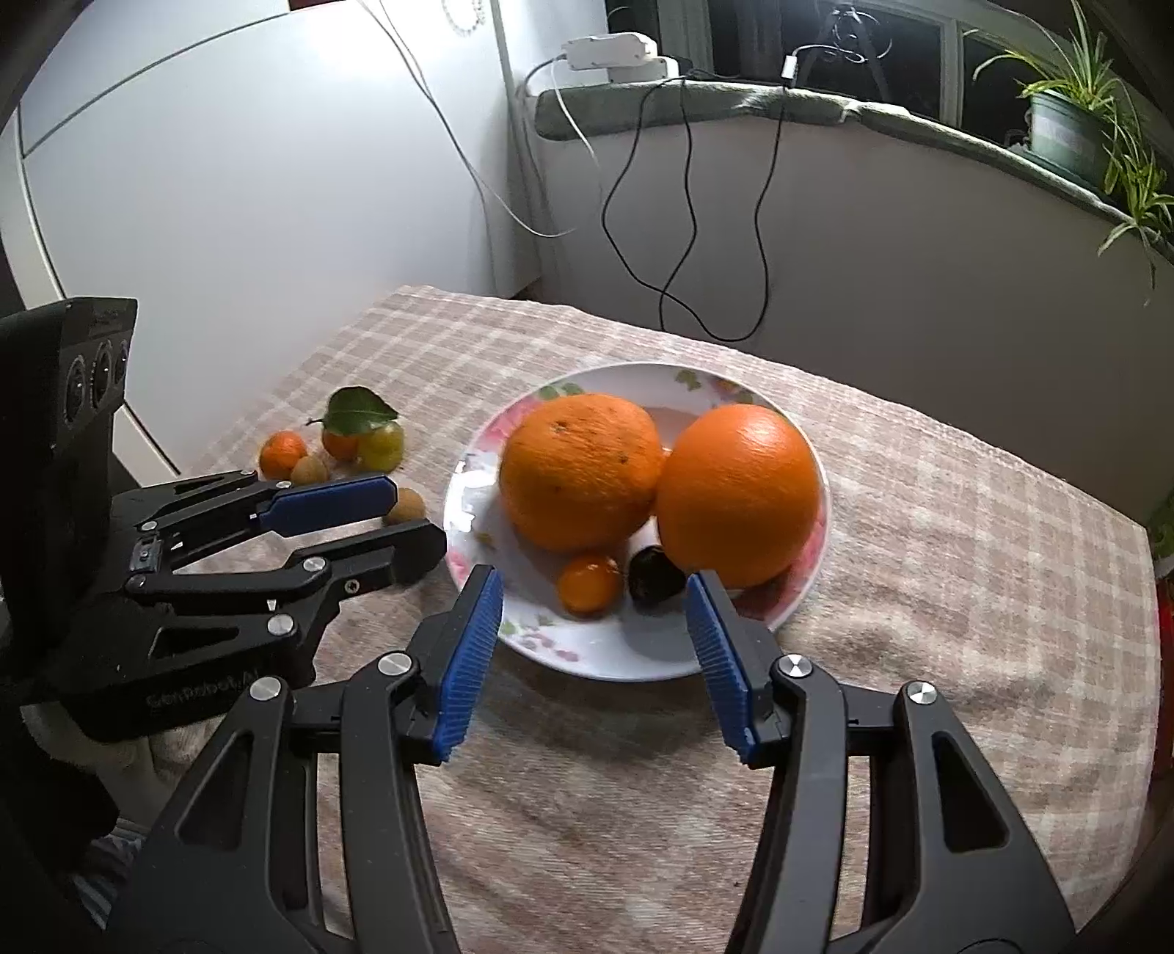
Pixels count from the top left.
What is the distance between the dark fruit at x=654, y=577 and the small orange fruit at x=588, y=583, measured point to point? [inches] 1.0 in
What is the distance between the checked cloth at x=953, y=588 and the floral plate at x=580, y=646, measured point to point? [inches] 7.4 in
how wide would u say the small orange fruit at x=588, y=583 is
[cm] 2.8 cm
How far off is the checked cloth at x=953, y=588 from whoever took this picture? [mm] 169 mm
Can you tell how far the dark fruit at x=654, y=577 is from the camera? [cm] 17.7 cm
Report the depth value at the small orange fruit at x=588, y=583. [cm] 17.8 cm
